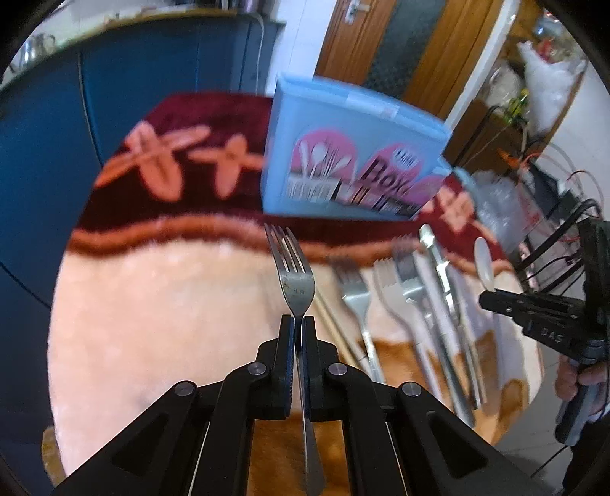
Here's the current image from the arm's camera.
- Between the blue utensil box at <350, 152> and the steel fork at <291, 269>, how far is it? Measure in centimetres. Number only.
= 10.2
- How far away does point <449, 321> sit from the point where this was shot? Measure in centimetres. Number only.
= 19.0
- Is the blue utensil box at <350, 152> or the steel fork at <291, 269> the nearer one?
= steel fork
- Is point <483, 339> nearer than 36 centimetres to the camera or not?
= Yep.
